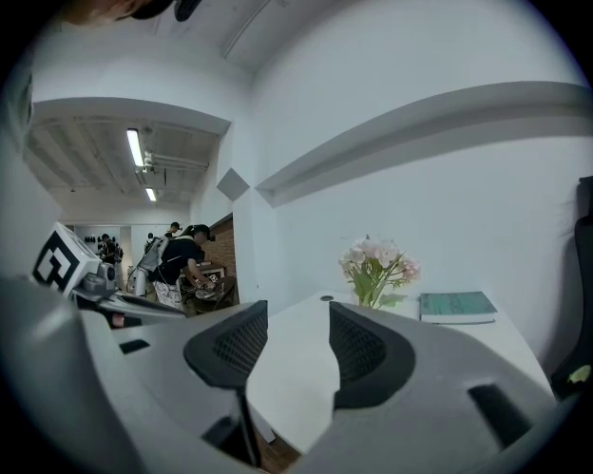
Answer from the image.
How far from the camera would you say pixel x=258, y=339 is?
approximately 0.088 meters

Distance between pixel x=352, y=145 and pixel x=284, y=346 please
approximately 0.862 meters

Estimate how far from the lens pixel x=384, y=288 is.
approximately 0.262 meters

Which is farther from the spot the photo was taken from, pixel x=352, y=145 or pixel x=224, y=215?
pixel x=224, y=215

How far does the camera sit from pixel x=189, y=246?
approximately 1.339 meters

